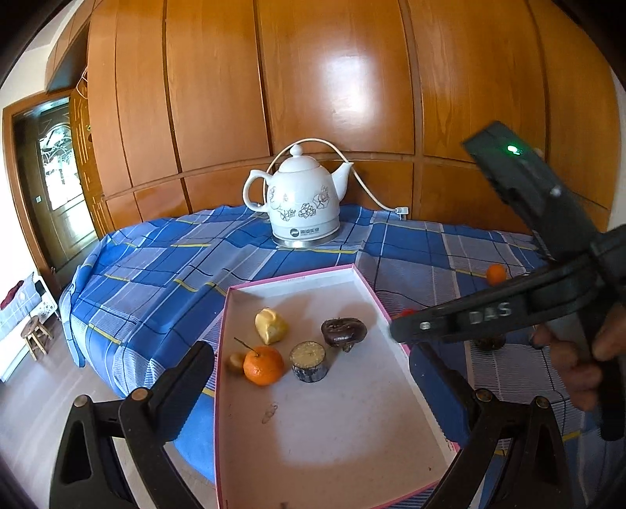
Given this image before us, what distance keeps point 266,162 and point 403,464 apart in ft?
2.31

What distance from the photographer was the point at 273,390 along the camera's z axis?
222mm

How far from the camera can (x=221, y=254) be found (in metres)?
0.47

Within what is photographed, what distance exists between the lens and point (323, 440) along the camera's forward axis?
173 mm

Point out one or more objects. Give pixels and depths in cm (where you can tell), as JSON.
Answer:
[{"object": "small stool", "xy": [37, 337]}, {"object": "white flowered kettle", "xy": [301, 200], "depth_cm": 43.0}, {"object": "blue checked tablecloth", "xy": [164, 266], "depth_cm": 48.3}]

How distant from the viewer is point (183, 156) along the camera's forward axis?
0.68 metres

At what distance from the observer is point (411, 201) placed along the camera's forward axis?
559mm

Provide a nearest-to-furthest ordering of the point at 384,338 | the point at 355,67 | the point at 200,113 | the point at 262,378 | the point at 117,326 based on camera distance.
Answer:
the point at 262,378, the point at 384,338, the point at 117,326, the point at 355,67, the point at 200,113

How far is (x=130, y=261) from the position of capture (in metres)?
0.54

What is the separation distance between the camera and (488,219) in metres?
0.50

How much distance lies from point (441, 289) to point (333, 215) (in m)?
0.25

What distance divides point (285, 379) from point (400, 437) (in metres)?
0.13

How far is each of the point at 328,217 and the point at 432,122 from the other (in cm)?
34.9

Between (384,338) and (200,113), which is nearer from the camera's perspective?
(384,338)

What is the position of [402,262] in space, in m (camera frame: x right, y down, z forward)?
(0.155, -0.018, 0.391)

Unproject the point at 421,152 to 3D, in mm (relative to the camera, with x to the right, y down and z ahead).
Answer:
(266, -293, 486)

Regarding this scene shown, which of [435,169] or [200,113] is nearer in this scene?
[435,169]

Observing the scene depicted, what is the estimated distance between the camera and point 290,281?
1.137 feet
